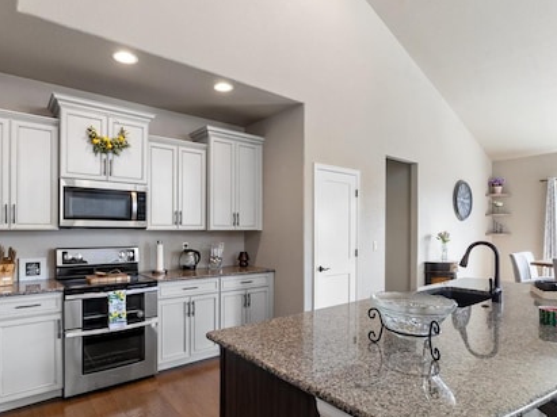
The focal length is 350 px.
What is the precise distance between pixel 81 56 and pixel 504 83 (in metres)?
5.18

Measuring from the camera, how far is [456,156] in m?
6.13

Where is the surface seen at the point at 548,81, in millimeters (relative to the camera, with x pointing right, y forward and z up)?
(3458, 4917, 1605)

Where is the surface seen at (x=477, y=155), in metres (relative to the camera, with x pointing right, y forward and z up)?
(3.62, 6.77, 0.94)

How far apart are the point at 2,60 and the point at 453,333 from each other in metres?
3.57

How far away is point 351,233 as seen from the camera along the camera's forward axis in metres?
4.25

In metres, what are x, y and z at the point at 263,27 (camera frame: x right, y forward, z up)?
(-0.15, 3.38, 1.65)

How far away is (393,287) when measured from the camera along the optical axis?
561 cm

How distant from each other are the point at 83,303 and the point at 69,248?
730mm

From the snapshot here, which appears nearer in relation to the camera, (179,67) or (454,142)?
(179,67)

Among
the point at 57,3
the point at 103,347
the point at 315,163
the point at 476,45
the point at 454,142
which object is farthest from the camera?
the point at 454,142

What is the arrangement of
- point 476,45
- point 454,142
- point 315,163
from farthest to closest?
point 454,142
point 476,45
point 315,163

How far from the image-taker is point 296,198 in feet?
12.3

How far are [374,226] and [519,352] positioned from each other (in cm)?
343

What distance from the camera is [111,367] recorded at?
8.84 ft

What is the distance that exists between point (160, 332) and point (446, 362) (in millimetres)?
2596

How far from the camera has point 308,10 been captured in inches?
151

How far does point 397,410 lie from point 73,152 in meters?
2.99

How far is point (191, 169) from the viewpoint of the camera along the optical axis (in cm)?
366

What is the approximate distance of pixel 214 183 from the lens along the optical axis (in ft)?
12.3

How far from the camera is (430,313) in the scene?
126cm

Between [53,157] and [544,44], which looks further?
[544,44]

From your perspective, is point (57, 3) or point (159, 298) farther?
point (159, 298)
